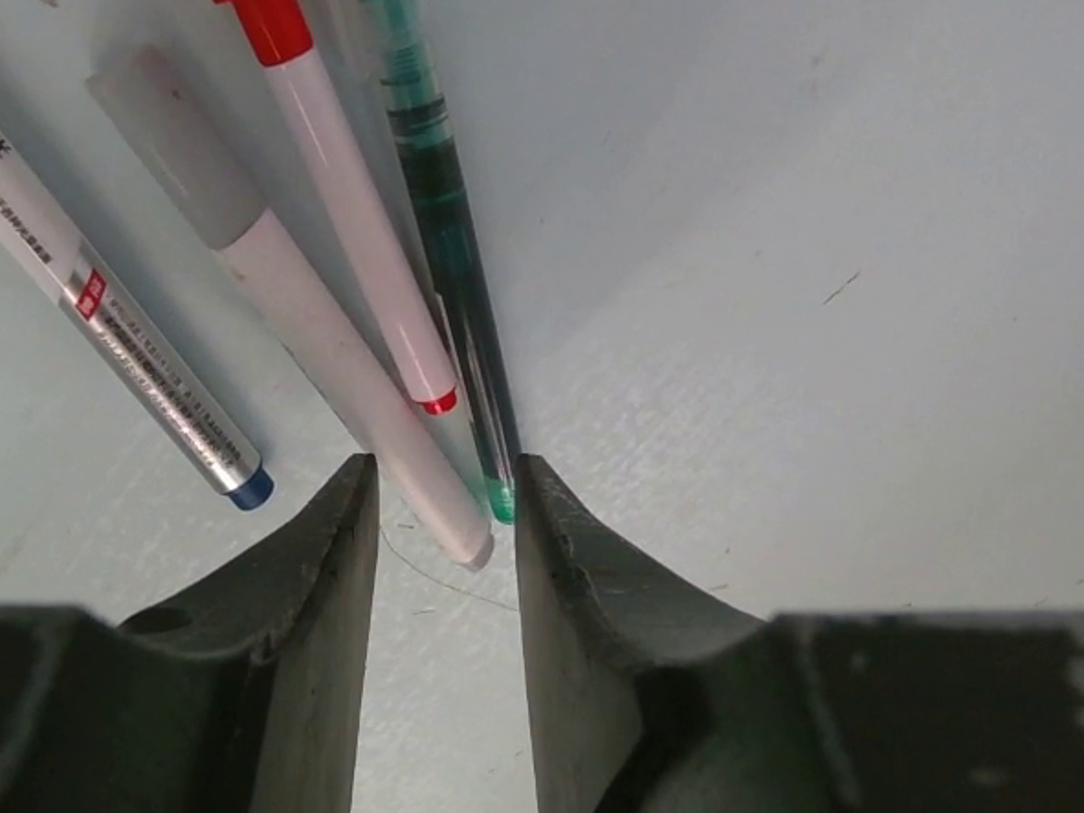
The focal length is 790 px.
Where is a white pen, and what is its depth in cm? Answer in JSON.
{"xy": [142, 92], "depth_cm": 12.2}
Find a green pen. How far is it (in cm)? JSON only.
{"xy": [386, 52], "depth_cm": 12.3}
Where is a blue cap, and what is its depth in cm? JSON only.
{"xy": [255, 490], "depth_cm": 15.5}
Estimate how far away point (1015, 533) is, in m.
0.239
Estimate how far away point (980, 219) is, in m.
0.175
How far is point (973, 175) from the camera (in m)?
0.168
